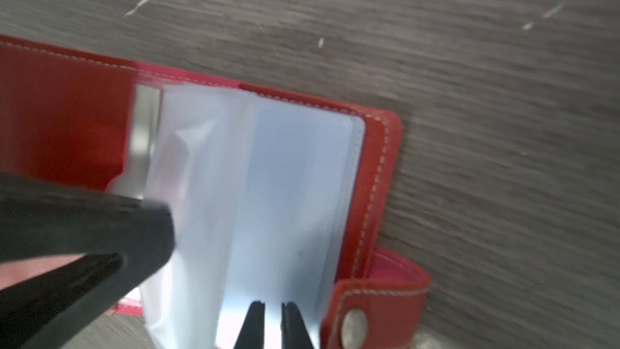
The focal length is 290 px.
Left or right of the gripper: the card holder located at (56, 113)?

left

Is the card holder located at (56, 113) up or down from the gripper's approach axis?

up

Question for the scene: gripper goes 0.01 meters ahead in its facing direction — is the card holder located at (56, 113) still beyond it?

yes

